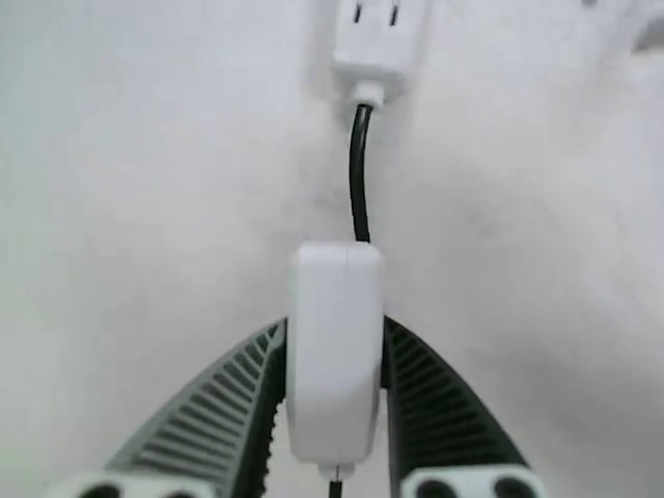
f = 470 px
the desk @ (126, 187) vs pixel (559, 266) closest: pixel (559, 266)
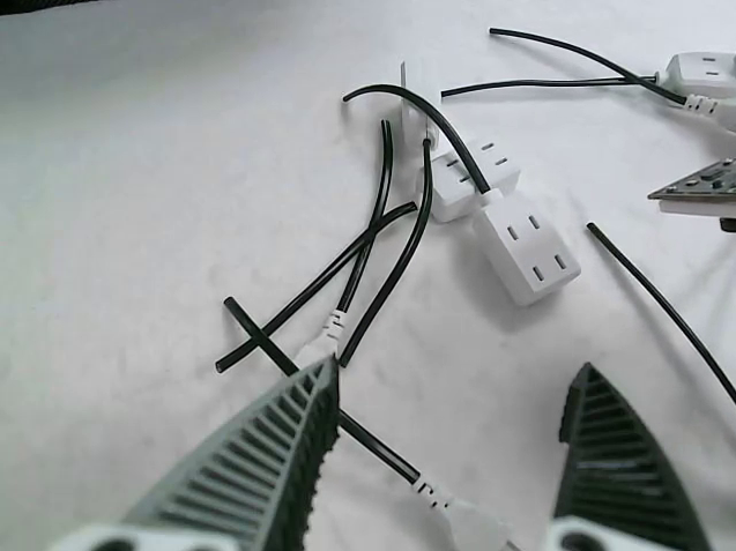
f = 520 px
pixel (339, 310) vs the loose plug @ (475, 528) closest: the loose plug @ (475, 528)
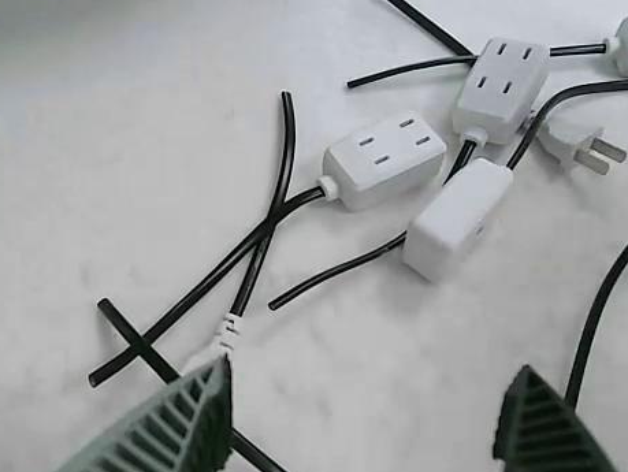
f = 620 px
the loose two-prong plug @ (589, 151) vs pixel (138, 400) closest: pixel (138, 400)
